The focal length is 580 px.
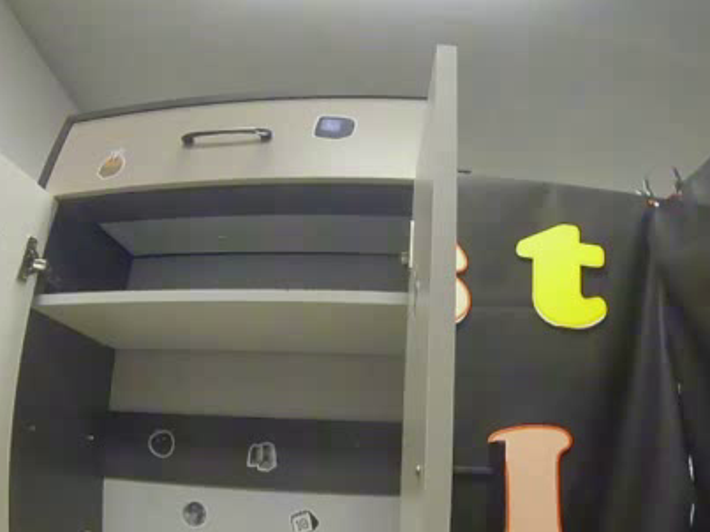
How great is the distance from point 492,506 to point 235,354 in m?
0.558

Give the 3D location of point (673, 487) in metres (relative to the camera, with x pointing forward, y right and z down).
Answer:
(0.896, 0.627, 0.458)

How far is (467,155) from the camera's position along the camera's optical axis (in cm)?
136.4

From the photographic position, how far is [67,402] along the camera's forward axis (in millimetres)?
695

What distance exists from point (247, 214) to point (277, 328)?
185mm

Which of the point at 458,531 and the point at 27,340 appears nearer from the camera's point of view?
the point at 27,340

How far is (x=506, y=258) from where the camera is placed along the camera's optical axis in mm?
1192

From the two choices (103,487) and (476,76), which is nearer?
(103,487)

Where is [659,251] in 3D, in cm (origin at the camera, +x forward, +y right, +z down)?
(119.1, 69.7, -7.7)

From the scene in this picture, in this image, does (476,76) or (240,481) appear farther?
(476,76)

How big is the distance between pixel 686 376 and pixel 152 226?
103.1 cm

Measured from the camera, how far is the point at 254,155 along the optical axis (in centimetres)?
69.9

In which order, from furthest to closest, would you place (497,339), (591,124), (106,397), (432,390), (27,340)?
(591,124)
(497,339)
(106,397)
(27,340)
(432,390)

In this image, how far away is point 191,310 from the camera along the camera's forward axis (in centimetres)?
66.1

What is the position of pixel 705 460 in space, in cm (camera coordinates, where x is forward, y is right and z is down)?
(85.9, 66.6, 38.0)

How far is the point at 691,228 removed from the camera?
108.3cm

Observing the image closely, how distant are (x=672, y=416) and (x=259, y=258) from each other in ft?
2.843

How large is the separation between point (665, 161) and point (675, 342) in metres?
0.649

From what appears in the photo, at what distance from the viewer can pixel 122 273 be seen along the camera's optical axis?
0.879 m

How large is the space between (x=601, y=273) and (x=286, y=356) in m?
0.742

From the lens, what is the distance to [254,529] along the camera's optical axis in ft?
2.386

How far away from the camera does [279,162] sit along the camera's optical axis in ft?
2.278

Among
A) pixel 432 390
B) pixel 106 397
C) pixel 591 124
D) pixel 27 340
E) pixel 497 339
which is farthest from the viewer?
pixel 591 124
